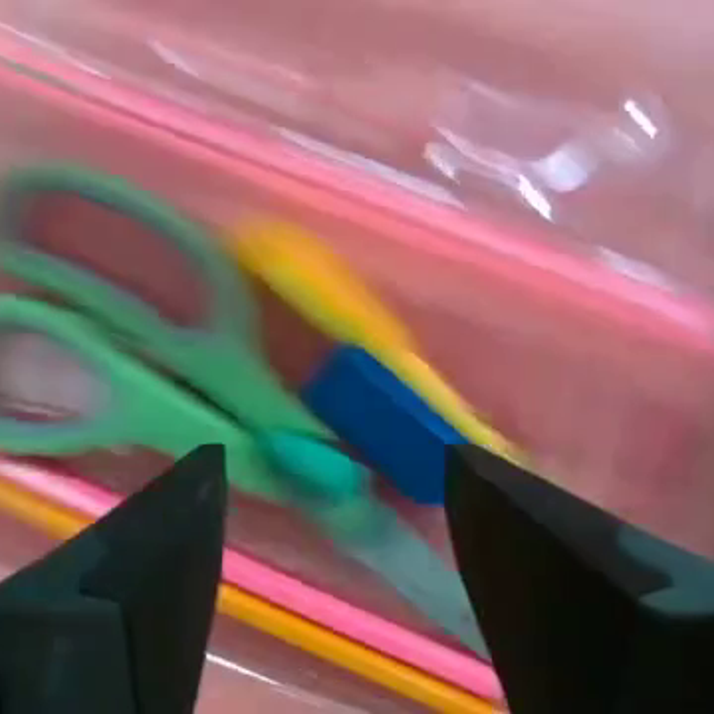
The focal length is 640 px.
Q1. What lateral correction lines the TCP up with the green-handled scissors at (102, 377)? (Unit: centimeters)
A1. 5.7 cm left

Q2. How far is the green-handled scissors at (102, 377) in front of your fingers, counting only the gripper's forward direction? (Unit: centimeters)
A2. 5.7 cm

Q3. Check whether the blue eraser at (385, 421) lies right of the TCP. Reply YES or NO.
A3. YES

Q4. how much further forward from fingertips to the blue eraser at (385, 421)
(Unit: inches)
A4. 1.7 in

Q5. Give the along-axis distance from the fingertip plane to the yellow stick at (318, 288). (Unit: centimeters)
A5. 5.9 cm

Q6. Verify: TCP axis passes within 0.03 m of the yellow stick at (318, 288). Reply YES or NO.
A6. YES

